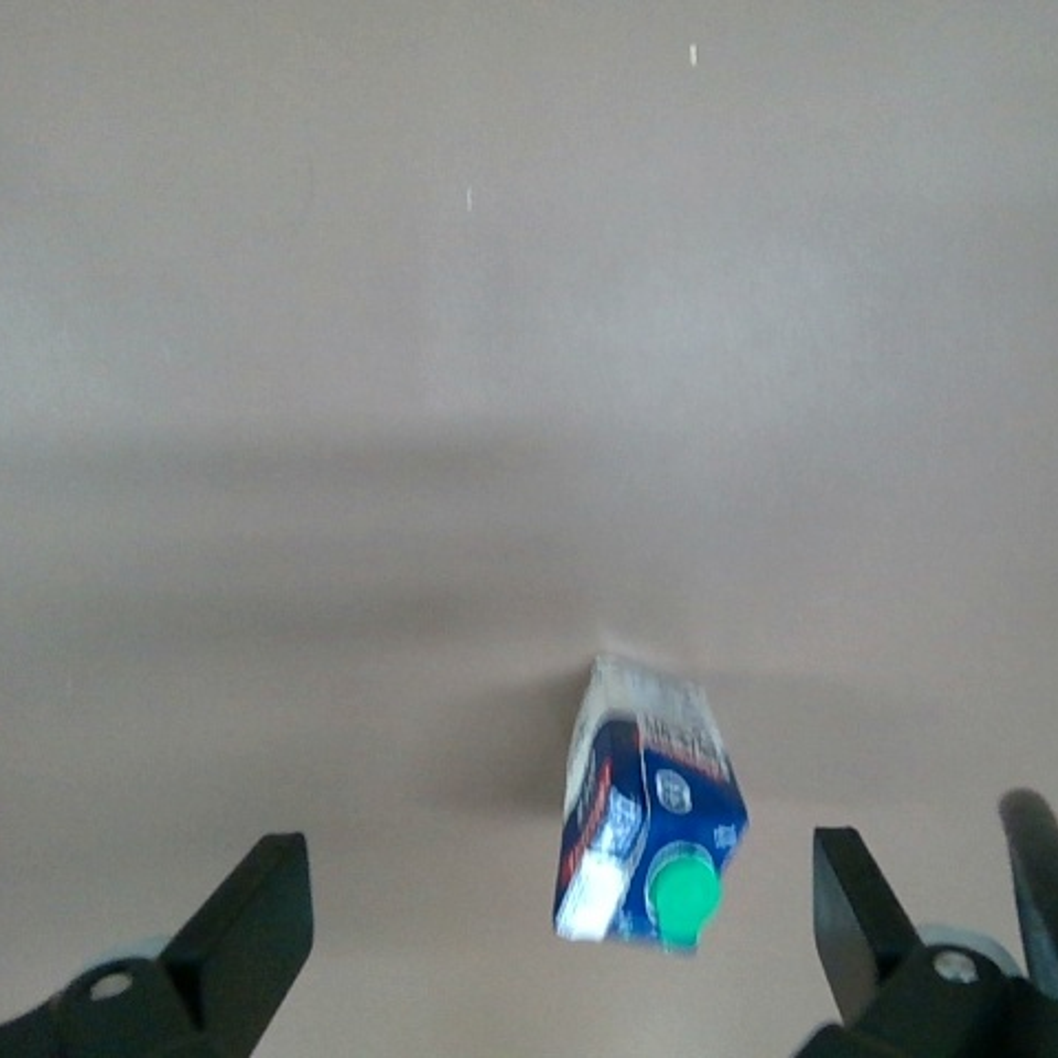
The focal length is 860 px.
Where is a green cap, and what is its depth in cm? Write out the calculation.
Position in the image: (684, 891)
Edge pixels: (684, 856), (684, 944)
Span in the image = 944 - 856 = 88 px
Real span ~ 3.9 cm
Depth = focal length * real span / span in the image = 860 * 3.9 / 88 = 38.1 cm
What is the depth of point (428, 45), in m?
0.49
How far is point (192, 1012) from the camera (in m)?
0.11
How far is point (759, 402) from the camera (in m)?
0.53
